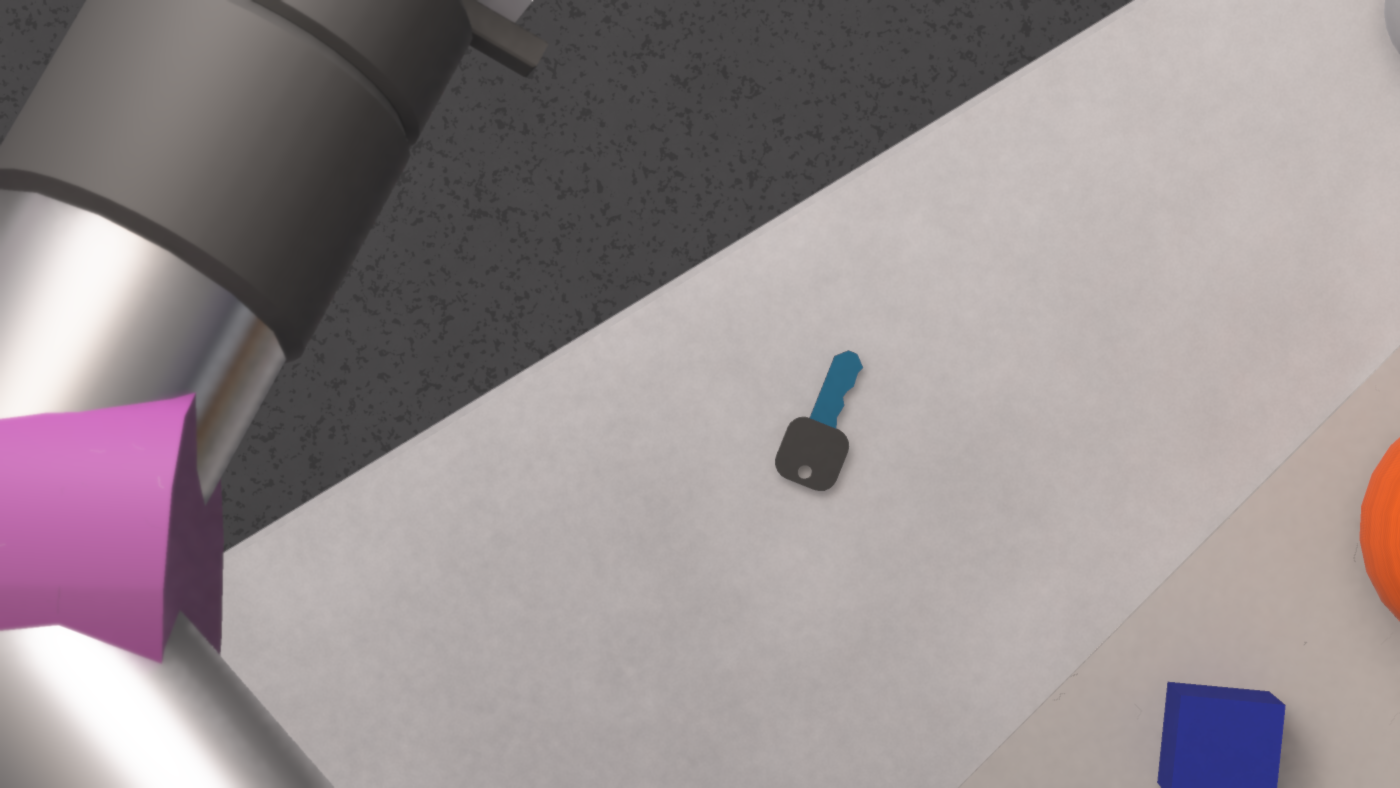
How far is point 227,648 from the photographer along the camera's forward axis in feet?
3.40

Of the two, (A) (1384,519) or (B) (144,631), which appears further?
(A) (1384,519)

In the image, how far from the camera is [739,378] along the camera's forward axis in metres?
1.03

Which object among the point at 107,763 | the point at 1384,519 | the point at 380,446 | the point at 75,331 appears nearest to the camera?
the point at 107,763

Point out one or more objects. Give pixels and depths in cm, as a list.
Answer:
- key (820,430): 103.0 cm

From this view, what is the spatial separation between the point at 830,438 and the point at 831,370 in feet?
0.06

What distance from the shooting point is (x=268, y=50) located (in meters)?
0.66

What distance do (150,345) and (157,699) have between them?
7.0 cm

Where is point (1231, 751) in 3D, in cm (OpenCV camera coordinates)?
(14.7, 9.9, 100.7)

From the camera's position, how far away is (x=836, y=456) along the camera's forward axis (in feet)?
3.38

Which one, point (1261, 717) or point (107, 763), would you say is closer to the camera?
point (107, 763)

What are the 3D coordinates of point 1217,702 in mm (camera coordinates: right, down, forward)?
(143, 85, 1006)

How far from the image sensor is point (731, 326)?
3.386 ft

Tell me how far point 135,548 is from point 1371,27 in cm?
51.2

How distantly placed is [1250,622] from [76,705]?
49.6 centimetres

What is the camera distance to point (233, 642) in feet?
3.40

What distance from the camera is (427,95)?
2.262ft

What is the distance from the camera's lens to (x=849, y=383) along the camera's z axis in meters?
1.03
